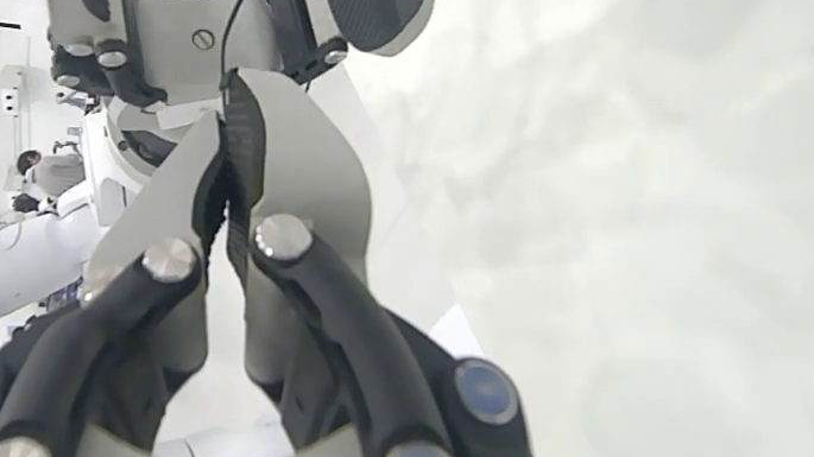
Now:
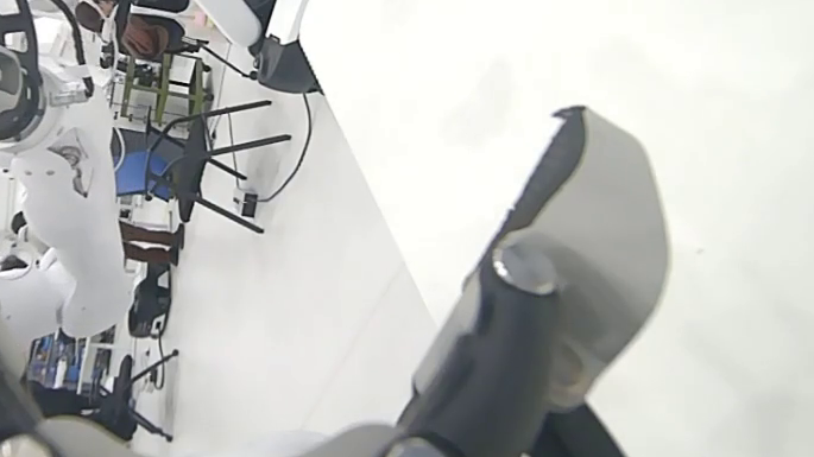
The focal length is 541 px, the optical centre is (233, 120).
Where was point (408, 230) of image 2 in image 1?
[434, 229]
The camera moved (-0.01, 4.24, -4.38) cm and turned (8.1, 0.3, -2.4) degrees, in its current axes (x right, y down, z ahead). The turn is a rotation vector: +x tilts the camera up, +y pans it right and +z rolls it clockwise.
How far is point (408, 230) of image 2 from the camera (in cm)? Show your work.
Same point in image 1: (434, 229)
Lens distortion: small
Corrected for the turn = (434, 229) rotated by (-8.1, -0.3, 2.4) degrees = (432, 320)
Shift in y = 320 - 230 = 90 px
Pixels from centre = 320 - 120 = 200 px
Depth = (focal length * move down - pixels from centre * move ahead) / shift = (541 * 4.24 - 200 * (-4.38)) / 90 = (2293.84 - (-876)) / 90 = 3169.84 / 90 = 35.2 cm
